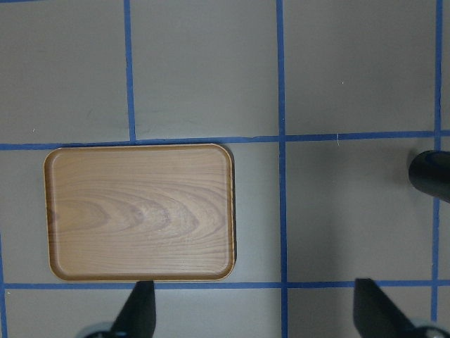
The forward offset of the tray seen at (144, 213) from the gripper's fingertips along the gripper's pointing direction is 375 mm.
Aligning the TCP with the tray seen at (144, 213) requires a shift to the left.
